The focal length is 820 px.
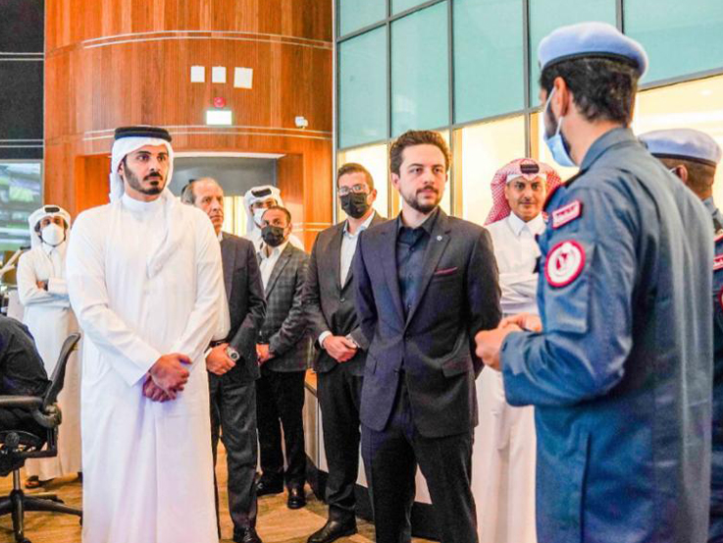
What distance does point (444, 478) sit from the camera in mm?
2618

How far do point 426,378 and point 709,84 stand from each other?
7664mm

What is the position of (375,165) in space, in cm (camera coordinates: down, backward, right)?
(-120, -931, 15)

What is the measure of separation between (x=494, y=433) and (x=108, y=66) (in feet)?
25.4

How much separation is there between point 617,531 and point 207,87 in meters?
8.76

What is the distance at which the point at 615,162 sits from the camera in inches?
55.1

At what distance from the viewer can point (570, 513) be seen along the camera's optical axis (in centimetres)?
139

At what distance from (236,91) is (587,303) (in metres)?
8.70

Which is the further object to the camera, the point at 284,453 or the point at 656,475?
the point at 284,453

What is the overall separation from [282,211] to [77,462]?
2.03 m

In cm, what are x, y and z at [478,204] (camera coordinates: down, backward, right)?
(-80, -990, 141)

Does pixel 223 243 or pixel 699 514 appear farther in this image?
pixel 223 243

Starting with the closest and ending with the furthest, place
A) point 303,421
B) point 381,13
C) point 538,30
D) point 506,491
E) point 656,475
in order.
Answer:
point 656,475 → point 506,491 → point 303,421 → point 538,30 → point 381,13

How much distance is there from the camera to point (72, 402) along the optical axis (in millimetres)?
5181

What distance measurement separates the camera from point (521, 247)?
3342 millimetres

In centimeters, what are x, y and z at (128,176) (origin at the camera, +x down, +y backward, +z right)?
(-34, -293, -84)

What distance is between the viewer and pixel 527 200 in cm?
336

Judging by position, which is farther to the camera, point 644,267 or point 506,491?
point 506,491

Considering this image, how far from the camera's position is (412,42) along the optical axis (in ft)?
27.4

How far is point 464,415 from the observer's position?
2617 mm

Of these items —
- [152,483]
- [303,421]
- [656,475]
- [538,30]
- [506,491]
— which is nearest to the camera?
[656,475]

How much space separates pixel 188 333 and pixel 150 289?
0.20 m

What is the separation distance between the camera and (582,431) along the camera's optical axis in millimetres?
1382
